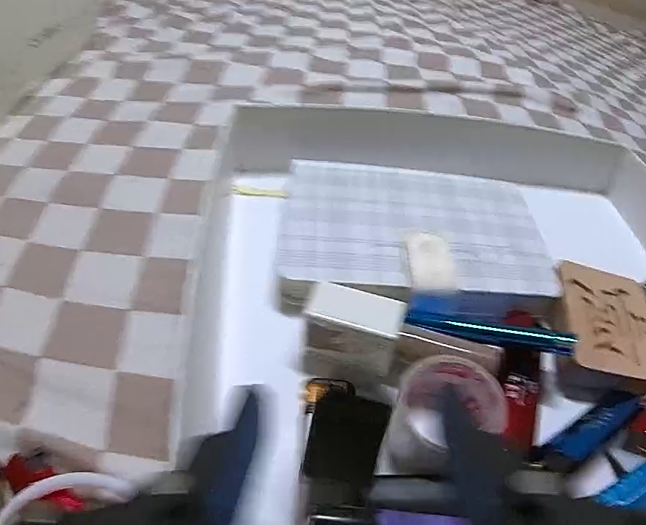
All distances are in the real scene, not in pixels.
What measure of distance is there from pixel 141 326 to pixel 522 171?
0.282m

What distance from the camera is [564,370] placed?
0.631ft

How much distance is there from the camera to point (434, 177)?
276 millimetres

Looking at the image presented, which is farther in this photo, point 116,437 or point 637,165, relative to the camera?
point 637,165

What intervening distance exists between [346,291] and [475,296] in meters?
0.068

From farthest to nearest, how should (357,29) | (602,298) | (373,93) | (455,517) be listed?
(357,29)
(373,93)
(602,298)
(455,517)

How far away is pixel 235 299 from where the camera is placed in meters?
0.223

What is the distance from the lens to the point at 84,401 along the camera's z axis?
0.552 feet

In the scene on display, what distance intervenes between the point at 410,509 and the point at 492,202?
19.0 centimetres

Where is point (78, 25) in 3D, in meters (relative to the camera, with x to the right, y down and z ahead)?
(-0.276, -0.266, 0.401)

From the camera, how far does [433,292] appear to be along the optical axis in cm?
20.7

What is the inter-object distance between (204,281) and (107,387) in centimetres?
6.5

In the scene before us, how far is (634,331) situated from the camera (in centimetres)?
19.8

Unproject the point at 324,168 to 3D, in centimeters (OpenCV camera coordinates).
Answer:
(0.0, -5.7, 27.2)

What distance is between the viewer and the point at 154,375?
185mm

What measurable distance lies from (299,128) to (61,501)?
0.246m

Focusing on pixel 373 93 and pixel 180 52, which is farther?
pixel 180 52

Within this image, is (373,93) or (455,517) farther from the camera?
(373,93)

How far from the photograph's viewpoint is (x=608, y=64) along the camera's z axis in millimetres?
643

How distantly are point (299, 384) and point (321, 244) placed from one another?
0.071 metres

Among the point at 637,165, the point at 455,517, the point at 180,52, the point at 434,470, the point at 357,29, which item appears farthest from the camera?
the point at 357,29

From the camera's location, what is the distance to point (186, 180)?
0.288m

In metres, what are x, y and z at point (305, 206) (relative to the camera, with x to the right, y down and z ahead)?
(-0.010, -0.031, 0.246)
